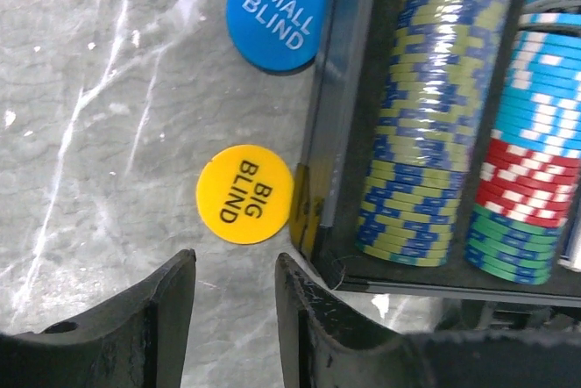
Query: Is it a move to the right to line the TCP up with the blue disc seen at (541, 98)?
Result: yes
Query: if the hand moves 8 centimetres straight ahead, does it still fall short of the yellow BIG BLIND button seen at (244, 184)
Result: no
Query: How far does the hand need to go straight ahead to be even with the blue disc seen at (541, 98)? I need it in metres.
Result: 0.045 metres
